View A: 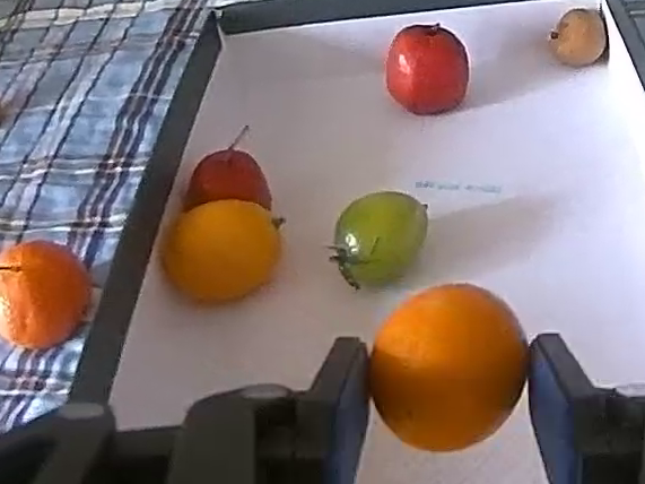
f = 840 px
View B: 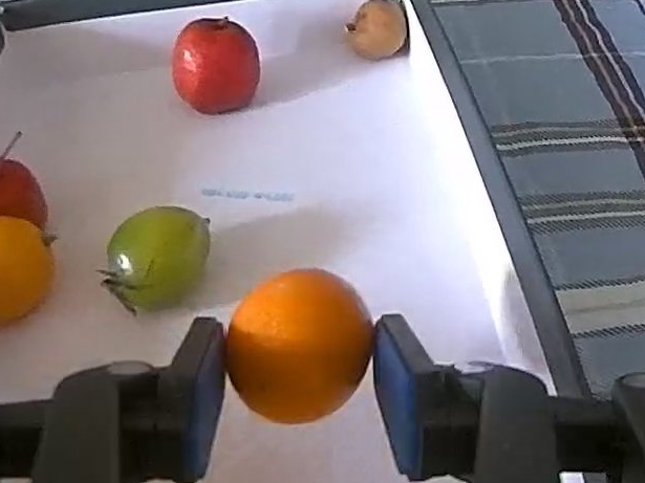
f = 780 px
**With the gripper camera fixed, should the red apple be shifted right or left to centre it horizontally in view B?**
Right

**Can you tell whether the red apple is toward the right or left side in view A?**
Right

